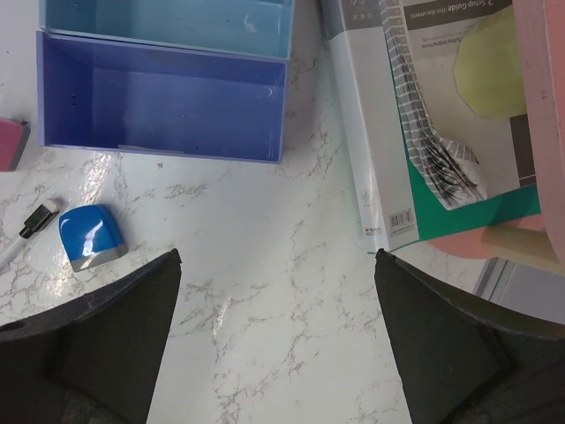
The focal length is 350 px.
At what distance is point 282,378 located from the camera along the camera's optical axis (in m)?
0.350

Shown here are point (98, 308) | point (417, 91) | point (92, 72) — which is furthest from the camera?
point (92, 72)

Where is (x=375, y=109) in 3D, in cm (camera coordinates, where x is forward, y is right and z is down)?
(29.0, 8.0, -8.7)

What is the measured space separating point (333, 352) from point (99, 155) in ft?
0.968

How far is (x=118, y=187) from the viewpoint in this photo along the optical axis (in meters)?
0.312

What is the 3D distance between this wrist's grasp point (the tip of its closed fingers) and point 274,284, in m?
0.196

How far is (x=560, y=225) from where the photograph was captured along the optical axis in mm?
157

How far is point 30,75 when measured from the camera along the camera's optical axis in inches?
11.58

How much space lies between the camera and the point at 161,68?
0.285 meters

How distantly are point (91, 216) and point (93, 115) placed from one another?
89mm

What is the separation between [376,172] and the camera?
0.969 feet

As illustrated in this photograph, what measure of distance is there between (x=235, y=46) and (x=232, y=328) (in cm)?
26.4

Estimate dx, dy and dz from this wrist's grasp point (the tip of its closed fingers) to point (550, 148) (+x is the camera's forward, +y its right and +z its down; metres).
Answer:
(0.002, 0.121, -0.049)

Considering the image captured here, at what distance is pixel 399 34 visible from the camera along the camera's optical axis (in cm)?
27.8

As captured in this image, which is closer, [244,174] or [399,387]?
[244,174]

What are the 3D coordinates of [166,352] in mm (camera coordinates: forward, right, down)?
(334, -111, 136)

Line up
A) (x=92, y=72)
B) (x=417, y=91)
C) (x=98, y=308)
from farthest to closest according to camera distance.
(x=92, y=72) > (x=417, y=91) > (x=98, y=308)

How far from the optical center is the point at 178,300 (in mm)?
329

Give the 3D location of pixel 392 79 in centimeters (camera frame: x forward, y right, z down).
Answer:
(29.4, 9.5, -11.4)

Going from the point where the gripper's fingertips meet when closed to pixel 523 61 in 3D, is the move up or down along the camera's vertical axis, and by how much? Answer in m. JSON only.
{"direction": "up", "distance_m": 0.089}

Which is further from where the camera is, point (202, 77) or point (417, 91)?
point (202, 77)

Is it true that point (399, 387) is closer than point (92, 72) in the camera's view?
No

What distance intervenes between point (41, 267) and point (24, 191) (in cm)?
7.0

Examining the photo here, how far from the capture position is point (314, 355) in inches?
13.84

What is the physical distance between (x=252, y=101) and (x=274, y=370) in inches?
10.41

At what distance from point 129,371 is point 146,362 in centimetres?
1.4

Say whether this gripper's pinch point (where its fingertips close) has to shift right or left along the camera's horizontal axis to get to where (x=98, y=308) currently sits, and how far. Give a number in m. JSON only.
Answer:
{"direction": "left", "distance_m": 0.044}
